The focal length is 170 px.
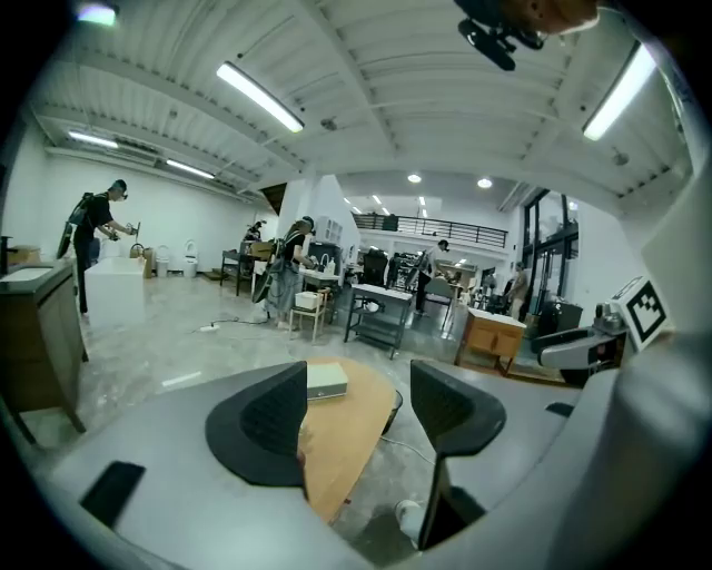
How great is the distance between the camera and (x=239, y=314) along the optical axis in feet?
7.16

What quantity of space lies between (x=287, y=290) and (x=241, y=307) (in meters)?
1.22

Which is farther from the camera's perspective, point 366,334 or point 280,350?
point 366,334

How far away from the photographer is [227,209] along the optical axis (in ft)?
12.91

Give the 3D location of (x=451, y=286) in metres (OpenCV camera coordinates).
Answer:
(1.519, 0.071, 2.613)

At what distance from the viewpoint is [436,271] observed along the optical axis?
10.476 feet

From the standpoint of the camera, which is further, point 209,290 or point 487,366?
point 209,290

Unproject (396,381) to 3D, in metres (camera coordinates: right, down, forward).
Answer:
(0.347, 0.953, 1.459)

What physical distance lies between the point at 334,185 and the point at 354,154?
6.786 feet

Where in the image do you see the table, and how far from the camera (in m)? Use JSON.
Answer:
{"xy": [346, 430], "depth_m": 0.472}

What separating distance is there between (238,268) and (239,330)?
186.4 centimetres

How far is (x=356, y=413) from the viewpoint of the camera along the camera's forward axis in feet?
1.84

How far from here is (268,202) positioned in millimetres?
4091

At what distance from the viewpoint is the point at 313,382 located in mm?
603

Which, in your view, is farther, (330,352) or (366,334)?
(366,334)

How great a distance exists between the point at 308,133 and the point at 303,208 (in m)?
1.30

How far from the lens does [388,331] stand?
7.390 ft

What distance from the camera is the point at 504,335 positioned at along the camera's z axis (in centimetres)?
138.5
